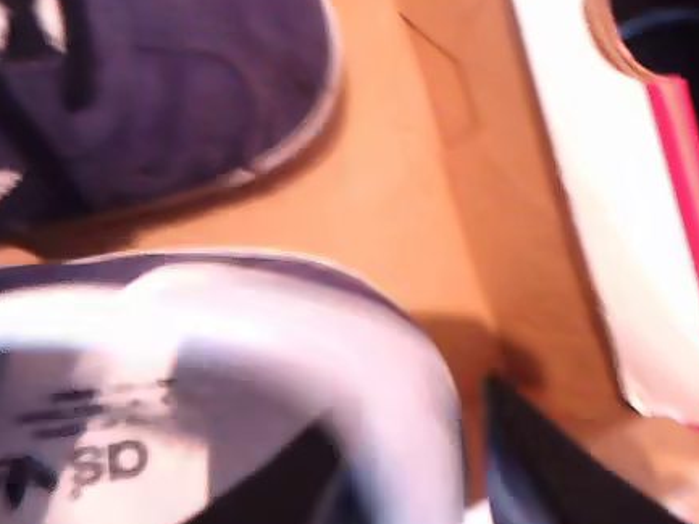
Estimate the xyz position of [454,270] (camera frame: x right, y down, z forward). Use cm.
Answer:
(3.8, 0.3, 26.1)

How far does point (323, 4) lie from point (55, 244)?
0.103 meters

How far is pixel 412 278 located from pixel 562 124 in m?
0.090

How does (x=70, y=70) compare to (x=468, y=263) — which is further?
(x=468, y=263)

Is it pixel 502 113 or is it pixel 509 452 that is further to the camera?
pixel 502 113

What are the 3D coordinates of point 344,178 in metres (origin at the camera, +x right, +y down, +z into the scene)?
(-0.002, -0.029, 0.250)

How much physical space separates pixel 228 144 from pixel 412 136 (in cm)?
8.1

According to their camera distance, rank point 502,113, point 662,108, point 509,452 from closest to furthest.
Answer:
point 509,452 < point 662,108 < point 502,113

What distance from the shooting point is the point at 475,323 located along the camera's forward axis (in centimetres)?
26.3

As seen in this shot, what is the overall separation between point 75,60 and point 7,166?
0.089 feet

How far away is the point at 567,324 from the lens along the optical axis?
0.695 ft

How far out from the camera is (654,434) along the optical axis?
0.562 feet

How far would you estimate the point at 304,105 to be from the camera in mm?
206

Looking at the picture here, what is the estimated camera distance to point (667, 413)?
17.6cm

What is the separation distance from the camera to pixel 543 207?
0.206 m

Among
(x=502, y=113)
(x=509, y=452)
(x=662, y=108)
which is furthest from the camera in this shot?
(x=502, y=113)

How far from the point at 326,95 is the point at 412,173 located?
0.191 ft

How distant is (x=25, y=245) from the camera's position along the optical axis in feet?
0.718

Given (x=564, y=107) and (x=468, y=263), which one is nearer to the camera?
(x=564, y=107)

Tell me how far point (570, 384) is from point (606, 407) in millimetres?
19

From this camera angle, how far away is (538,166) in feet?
0.662

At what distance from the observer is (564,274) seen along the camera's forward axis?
0.206m

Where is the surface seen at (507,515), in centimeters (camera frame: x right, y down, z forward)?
(2.3, 3.8, 10.8)
